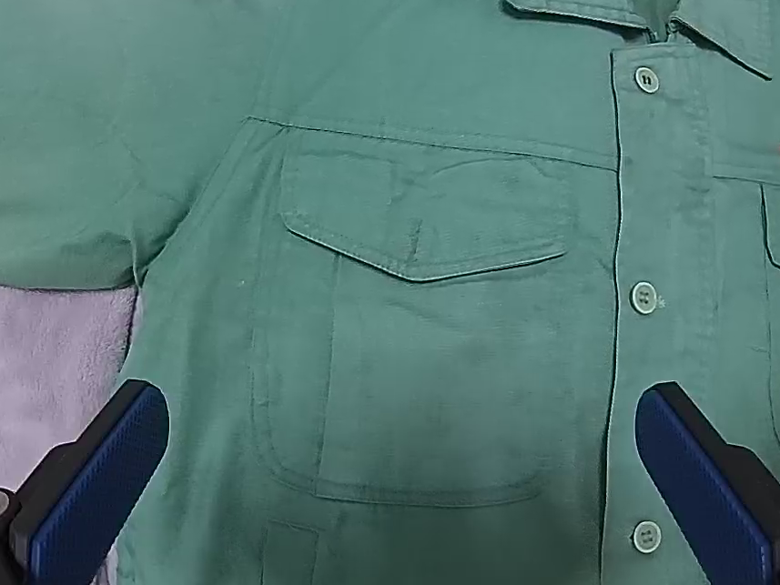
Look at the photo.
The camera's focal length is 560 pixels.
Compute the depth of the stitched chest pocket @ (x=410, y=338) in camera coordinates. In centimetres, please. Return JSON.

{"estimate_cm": 22.2}

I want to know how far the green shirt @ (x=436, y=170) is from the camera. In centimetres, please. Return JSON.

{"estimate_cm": 24.0}

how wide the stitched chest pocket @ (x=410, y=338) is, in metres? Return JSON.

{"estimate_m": 0.128}

